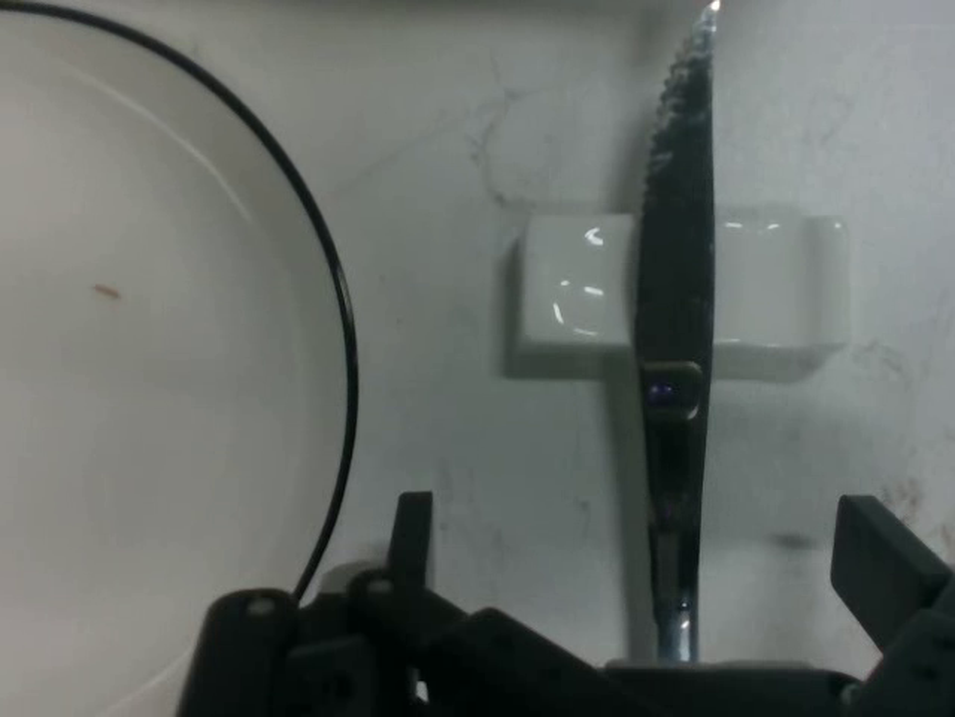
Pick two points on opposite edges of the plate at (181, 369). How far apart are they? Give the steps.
Physical size ≈ 14.0 cm
Edge pixels: (178, 54), (178, 686)
Size in the image = 686 - 54 = 632 px
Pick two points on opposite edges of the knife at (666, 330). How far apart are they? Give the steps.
Physical size ≈ 1.6 cm
Edge pixels: (634, 330), (712, 332)
Size in the image = √((712 - 634)² + (332 - 330)²) = 78 px
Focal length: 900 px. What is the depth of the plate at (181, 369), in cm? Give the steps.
Depth = focal length · physical size / size in the image = 900 · 14.0 / 632 = 19.9 cm
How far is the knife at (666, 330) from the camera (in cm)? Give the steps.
Depth = focal length · physical size / size in the image = 900 · 1.6 / 78 = 18.5 cm
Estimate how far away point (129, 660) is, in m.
0.20
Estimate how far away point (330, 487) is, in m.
0.20
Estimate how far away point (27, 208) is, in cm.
22.0
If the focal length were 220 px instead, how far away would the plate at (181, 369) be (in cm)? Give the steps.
Depth = focal length · physical size / size in the image = 220 · 14.0 / 632 = 4.9 cm
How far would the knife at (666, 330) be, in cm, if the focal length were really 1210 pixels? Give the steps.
Depth = focal length · physical size / size in the image = 1210 · 1.6 / 78 = 24.8 cm
